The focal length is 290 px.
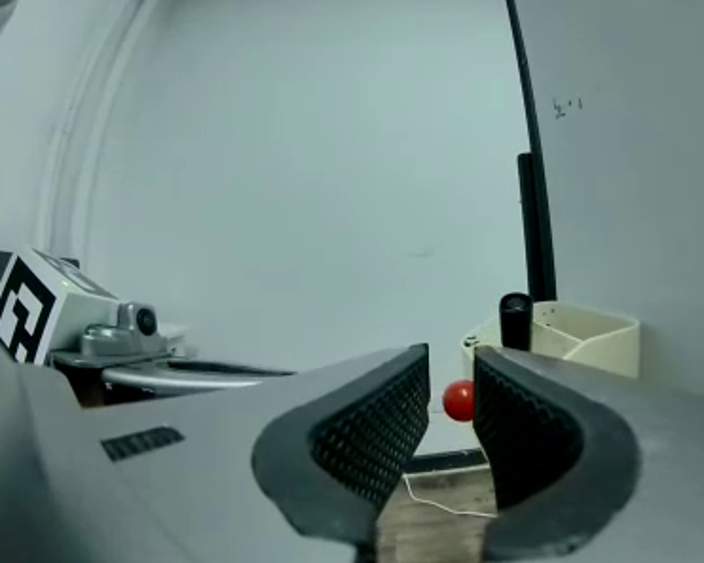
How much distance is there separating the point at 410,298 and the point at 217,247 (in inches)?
41.19

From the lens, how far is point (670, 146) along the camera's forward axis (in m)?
0.091

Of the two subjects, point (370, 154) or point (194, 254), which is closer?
point (370, 154)

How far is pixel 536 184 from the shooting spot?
25.5cm

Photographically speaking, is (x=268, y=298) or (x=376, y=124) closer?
(x=376, y=124)

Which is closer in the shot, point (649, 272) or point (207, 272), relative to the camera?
point (649, 272)

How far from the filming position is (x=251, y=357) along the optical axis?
62.95 inches

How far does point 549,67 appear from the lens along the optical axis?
19.0cm

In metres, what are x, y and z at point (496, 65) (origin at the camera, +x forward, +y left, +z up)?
(1.222, -0.798, 1.270)

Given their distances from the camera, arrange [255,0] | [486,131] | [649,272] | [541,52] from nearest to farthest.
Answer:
[649,272], [541,52], [486,131], [255,0]

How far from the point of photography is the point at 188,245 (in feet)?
5.255

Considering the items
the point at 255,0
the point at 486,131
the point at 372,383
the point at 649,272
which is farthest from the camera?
the point at 255,0

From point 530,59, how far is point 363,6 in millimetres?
1839

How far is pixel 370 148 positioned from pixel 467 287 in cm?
88.0

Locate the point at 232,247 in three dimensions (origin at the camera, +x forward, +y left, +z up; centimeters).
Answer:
(155.7, 63.3, 15.7)

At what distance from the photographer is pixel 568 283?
22.7cm

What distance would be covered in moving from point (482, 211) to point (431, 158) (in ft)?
1.292

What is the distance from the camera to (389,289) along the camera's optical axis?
4.744 feet

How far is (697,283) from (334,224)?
1.424 meters

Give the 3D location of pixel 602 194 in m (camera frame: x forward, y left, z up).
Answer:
(0.163, -0.196, 0.060)

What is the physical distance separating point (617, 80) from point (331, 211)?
1.388 meters

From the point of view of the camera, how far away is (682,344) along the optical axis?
109mm

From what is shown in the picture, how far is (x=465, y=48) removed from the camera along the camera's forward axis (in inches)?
48.94
